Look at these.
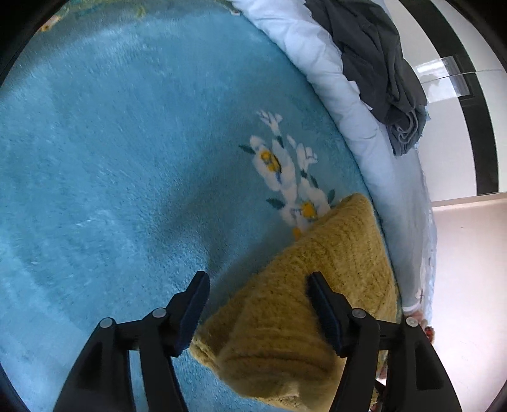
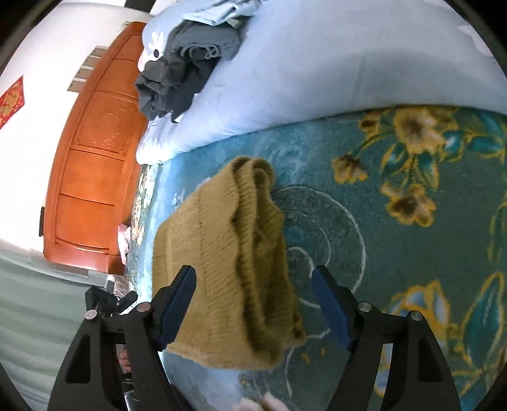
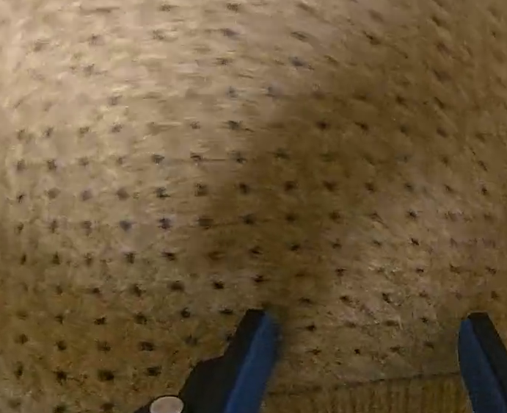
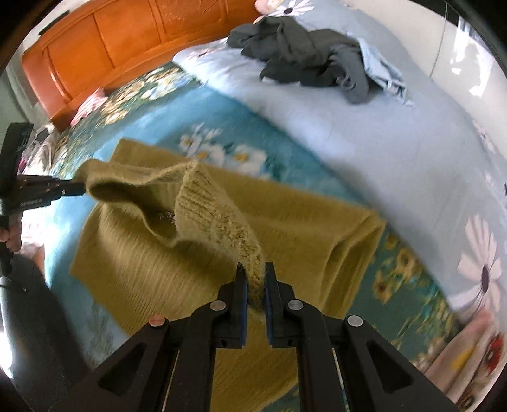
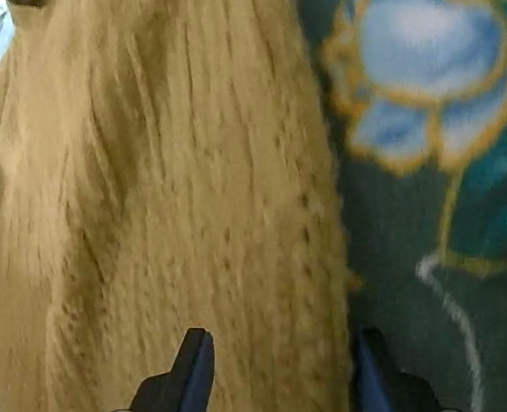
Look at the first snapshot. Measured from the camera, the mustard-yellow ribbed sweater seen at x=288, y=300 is 10 centimeters away.
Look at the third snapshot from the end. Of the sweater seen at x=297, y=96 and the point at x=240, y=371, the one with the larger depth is the sweater seen at x=297, y=96.
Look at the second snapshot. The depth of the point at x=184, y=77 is 33 centimeters.
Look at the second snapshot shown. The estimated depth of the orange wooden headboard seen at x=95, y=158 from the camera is 75 centimeters.
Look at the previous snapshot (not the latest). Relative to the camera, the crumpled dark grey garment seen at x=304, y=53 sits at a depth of 33 centimeters.
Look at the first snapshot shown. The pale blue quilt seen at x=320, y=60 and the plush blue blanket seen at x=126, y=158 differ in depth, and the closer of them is the plush blue blanket.
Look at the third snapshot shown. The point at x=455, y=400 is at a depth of 11 centimeters.
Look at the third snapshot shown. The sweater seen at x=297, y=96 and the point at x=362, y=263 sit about 5 centimeters from each other.
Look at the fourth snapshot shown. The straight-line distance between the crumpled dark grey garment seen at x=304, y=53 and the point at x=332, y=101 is 14 centimeters.
